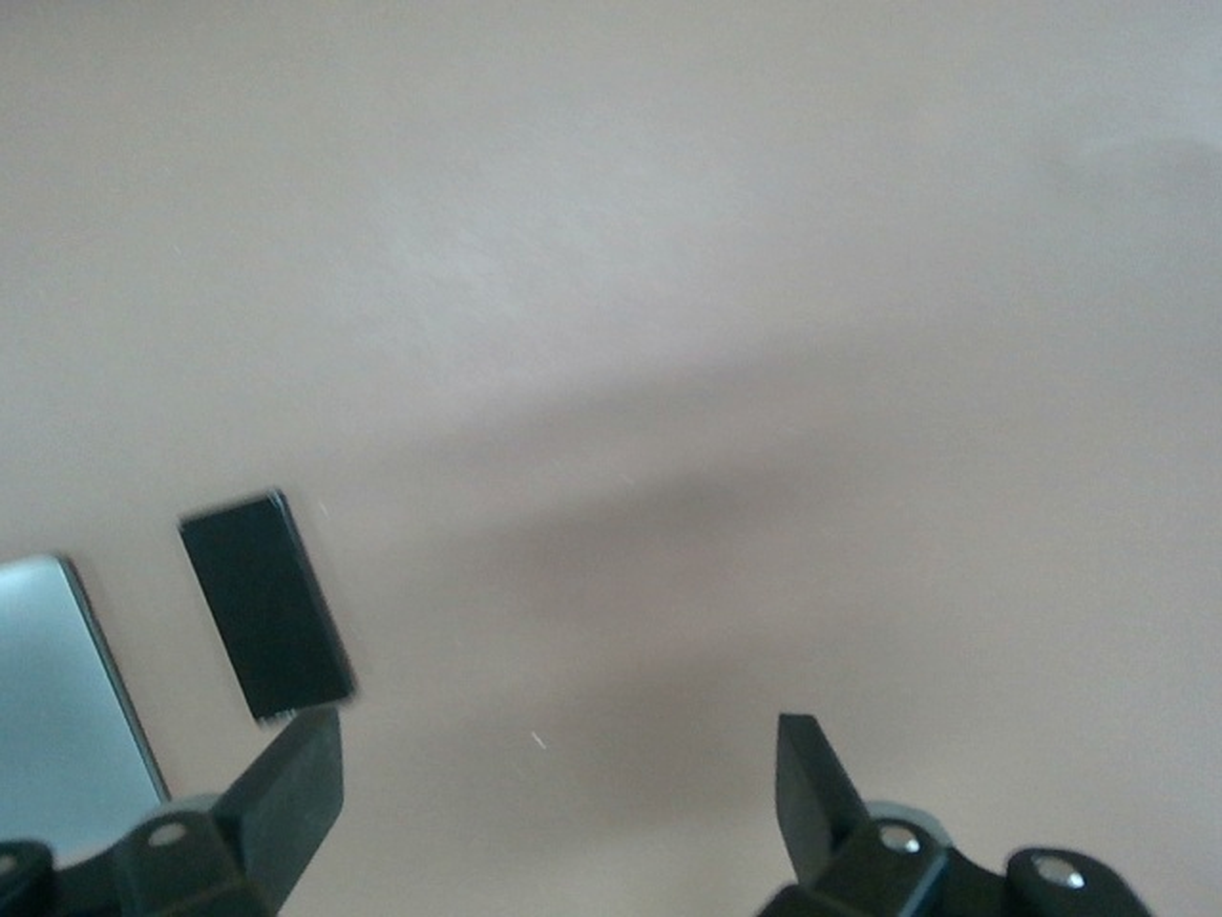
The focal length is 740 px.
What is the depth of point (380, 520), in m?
0.507
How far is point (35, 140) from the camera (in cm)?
45.3
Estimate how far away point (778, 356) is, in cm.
50.2
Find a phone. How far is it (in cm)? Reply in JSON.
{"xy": [243, 545], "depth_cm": 50.1}
